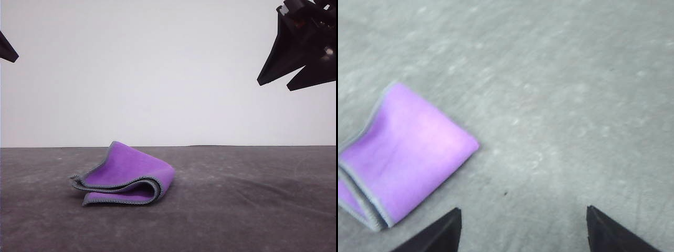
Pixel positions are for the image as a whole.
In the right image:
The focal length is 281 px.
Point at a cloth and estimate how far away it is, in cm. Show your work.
Position in the image: (402, 156)
Edges: (344, 210), (439, 110)
Apparent size = sqrt((439 - 344)^2 + (210 - 110)^2) = 138 px
Real size ≈ 14.5 cm
Distance from the camera = focal length * real size / apparent size = 281 * 14.5 / 138 = 29.5 cm
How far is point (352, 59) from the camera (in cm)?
46.2
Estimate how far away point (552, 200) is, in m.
0.284
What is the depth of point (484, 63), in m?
0.434
